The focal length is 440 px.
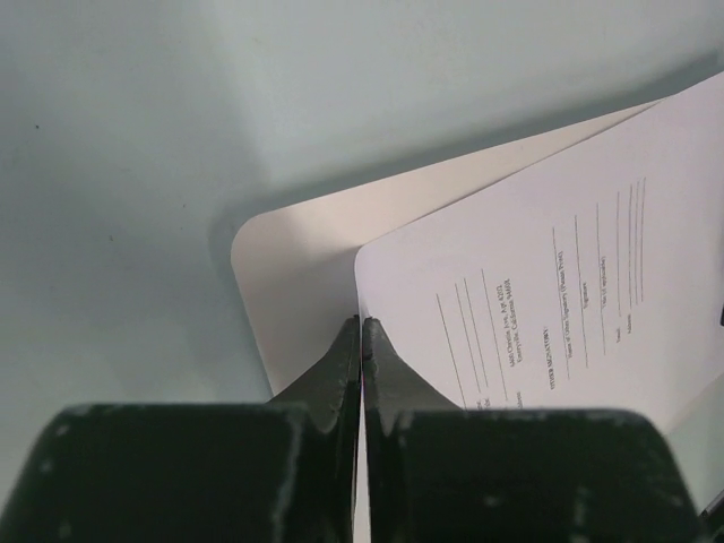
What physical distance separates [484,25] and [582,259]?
107 millimetres

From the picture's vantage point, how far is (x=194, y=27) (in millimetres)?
113

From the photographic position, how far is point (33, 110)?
0.336 ft

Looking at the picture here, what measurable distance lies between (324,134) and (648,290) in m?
0.199

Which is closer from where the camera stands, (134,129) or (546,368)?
(134,129)

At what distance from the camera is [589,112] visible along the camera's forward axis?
188 mm

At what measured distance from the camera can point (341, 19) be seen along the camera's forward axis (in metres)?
0.130

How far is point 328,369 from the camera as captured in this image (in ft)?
0.320

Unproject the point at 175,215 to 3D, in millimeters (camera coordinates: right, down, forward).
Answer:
(-53, -17, 123)

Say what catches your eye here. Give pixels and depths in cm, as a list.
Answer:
- sparser file (543, 294): 19.1 cm
- folder (294, 284): 14.2 cm

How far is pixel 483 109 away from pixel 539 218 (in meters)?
0.049

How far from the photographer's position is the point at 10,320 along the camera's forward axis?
11.1cm

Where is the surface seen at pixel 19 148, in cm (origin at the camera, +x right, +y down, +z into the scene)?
(-8.2, -3.0, 10.3)

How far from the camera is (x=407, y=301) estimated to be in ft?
0.518

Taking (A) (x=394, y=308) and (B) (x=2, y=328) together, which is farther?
(A) (x=394, y=308)

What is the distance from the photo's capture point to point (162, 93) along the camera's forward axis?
11.4 centimetres

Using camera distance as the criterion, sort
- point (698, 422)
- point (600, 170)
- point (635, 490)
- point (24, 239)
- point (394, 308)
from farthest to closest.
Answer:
point (698, 422) > point (600, 170) > point (394, 308) > point (24, 239) > point (635, 490)

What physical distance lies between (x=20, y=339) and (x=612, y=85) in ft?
0.768
